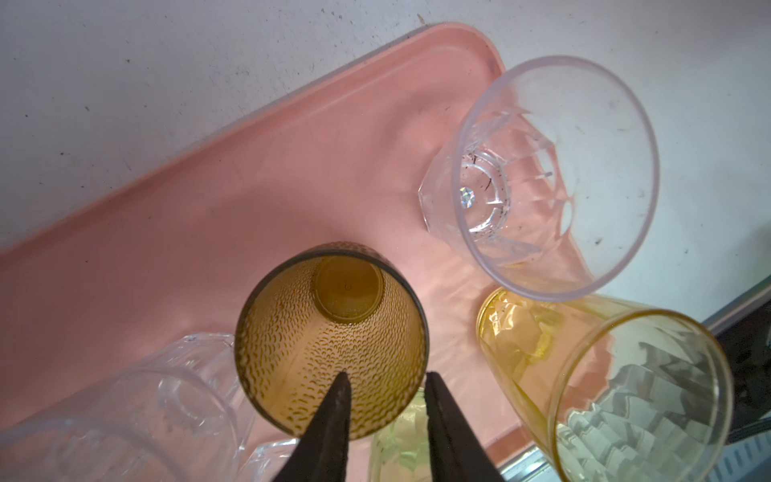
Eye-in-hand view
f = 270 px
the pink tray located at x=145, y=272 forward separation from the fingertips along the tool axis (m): 0.082
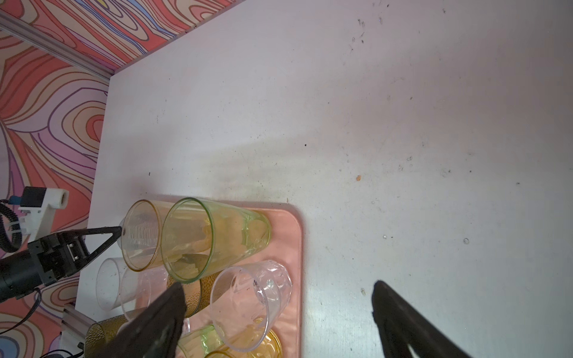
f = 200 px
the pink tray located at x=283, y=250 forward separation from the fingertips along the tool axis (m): 0.167
